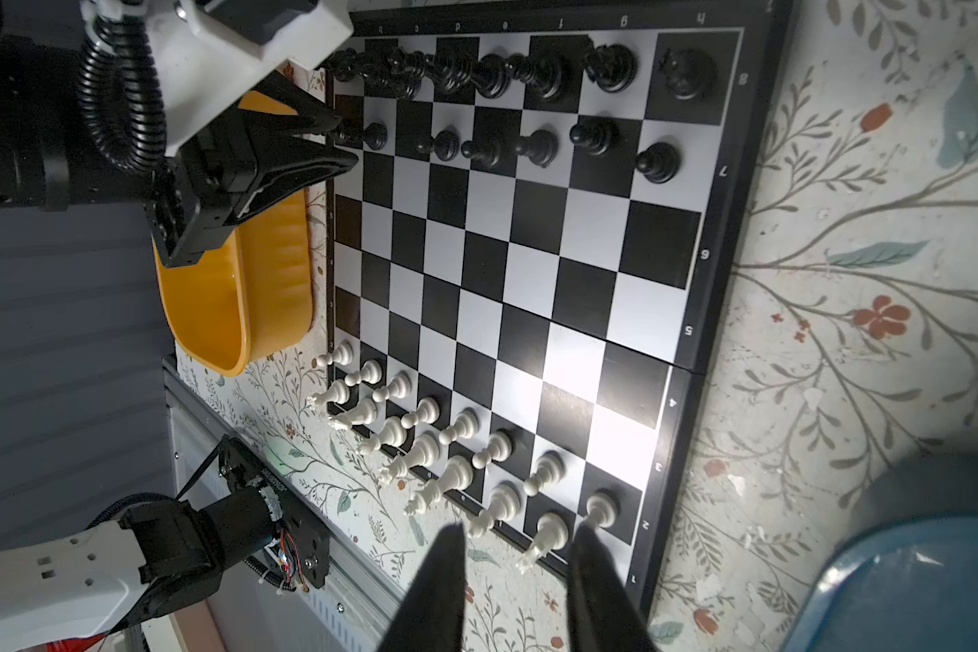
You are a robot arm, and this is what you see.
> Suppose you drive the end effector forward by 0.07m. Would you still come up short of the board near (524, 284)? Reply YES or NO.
YES
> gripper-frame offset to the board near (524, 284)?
right 0.006m; down 0.024m; forward 0.162m
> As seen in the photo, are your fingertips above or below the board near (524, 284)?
below
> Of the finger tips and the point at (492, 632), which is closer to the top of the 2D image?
the finger tips
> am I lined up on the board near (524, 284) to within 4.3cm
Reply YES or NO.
YES
